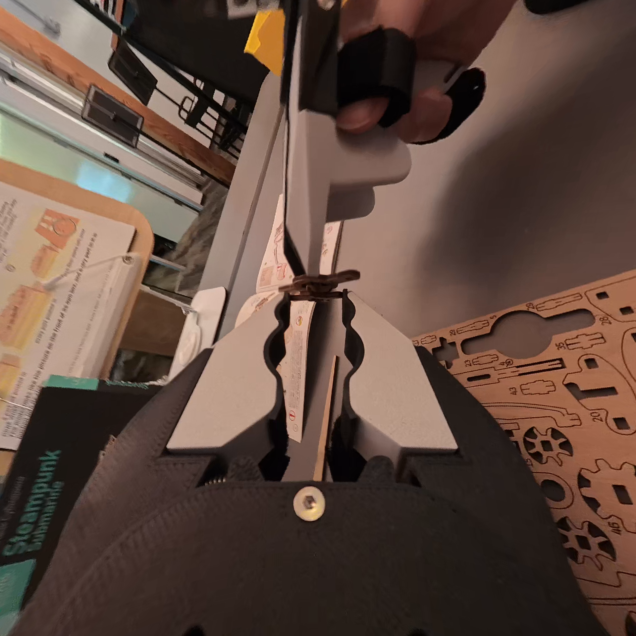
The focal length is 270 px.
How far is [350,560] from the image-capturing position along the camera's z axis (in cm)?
4.3

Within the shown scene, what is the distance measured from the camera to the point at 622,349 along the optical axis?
109 mm

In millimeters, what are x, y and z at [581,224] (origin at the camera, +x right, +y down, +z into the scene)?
(130, -46, 131)

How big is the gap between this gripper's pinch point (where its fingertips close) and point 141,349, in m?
2.741

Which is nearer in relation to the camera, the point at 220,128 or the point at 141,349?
the point at 141,349

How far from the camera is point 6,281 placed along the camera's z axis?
0.302 metres

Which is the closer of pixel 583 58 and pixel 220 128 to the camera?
pixel 583 58

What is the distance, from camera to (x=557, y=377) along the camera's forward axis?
0.120 meters

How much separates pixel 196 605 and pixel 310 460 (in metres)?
0.188

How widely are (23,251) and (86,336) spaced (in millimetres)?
119

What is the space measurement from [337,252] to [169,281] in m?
4.683

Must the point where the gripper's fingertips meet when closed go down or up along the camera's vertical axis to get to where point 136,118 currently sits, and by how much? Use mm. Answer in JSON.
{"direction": "up", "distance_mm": 1462}

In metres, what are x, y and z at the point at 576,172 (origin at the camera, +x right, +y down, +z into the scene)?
(0.135, -0.076, 0.139)

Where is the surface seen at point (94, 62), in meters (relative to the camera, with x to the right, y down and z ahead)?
(-2.931, -3.353, 3.501)

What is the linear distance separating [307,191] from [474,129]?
0.529 ft

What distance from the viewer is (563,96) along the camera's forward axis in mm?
154

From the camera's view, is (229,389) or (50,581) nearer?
(50,581)

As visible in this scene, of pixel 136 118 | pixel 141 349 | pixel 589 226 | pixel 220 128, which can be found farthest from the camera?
pixel 220 128

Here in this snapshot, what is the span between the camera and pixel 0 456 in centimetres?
28.9

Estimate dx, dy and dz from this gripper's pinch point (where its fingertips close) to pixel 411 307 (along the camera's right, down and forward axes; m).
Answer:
(0.066, 0.007, 0.034)

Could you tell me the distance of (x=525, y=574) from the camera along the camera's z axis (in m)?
0.042

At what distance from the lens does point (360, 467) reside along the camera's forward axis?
180 millimetres

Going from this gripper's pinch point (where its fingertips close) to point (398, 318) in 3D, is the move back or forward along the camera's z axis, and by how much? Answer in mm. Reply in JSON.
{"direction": "forward", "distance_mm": 38}

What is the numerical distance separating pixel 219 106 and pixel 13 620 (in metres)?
2.110

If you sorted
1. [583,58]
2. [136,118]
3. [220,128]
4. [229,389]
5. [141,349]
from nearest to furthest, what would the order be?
[229,389] → [583,58] → [136,118] → [141,349] → [220,128]

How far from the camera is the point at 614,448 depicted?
0.103 metres

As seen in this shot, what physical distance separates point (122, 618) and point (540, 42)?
31.1 centimetres
